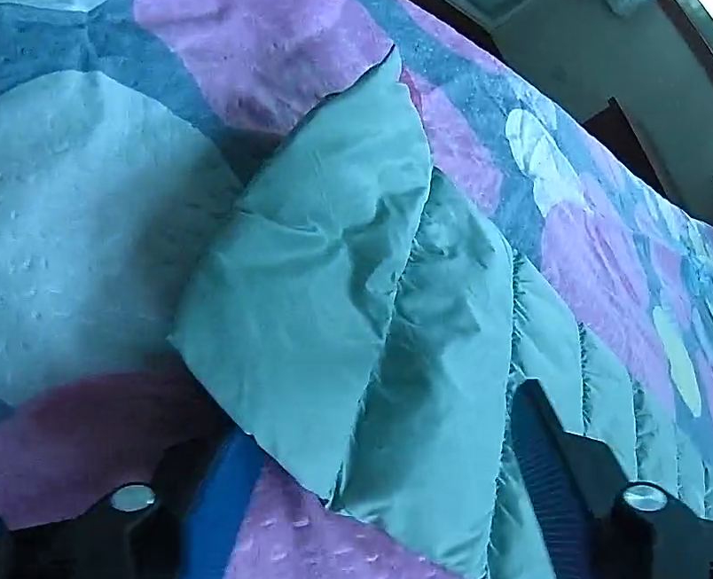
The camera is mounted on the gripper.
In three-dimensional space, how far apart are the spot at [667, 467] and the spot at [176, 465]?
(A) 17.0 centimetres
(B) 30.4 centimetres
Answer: B
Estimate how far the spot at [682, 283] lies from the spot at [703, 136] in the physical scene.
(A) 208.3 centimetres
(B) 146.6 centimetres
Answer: B
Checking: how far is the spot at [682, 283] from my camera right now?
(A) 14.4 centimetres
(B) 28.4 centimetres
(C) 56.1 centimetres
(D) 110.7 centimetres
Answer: C
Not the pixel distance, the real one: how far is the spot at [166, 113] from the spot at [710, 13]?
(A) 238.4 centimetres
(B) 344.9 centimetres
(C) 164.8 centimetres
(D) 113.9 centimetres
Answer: A
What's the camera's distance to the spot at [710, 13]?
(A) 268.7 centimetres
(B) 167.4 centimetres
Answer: B
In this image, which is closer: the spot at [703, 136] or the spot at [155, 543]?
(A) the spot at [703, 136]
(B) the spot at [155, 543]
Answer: B
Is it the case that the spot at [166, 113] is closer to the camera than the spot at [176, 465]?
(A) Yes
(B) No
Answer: B
